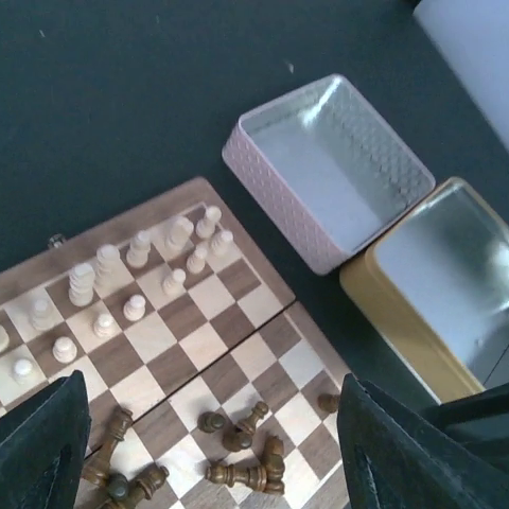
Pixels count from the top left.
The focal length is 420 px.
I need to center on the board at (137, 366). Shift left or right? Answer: left
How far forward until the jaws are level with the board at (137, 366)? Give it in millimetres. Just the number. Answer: 168
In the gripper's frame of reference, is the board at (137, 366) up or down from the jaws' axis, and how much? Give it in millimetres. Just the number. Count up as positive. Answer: -133
